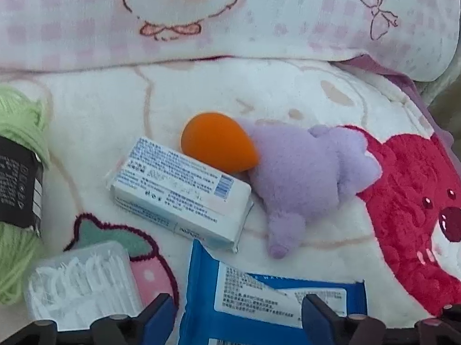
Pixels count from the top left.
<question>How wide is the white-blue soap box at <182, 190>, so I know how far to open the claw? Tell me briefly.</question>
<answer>About 1.8 in, judging by the image.</answer>
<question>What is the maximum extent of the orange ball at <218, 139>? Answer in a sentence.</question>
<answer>I'd put the orange ball at <218, 139> at 2.0 in.</answer>
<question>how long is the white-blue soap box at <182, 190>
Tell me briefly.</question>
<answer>3.2 in end to end.</answer>
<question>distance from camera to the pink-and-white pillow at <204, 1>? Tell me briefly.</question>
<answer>Roughly 9.1 in from the viewpoint.</answer>
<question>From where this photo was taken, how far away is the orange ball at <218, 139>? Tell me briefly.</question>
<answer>Around 8.2 in.</answer>
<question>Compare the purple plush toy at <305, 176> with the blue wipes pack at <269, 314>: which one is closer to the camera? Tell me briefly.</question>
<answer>Closer: the blue wipes pack</answer>
